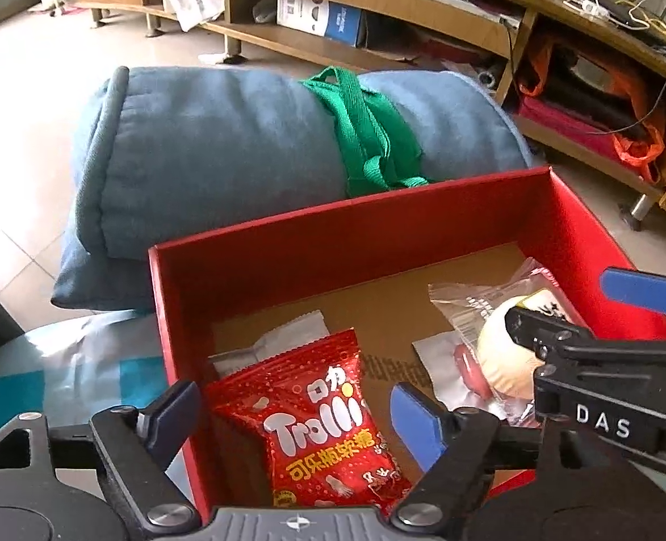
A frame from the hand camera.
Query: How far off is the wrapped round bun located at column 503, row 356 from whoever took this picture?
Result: Roughly 20.9 cm.
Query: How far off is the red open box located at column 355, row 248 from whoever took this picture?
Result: Roughly 26.2 cm.
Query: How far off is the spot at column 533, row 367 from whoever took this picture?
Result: Roughly 19.7 cm.
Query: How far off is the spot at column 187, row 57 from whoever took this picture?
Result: Roughly 106.3 cm.
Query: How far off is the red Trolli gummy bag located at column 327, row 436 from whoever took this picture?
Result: Roughly 18.7 cm.
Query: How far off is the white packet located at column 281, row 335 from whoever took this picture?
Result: Roughly 24.3 cm.
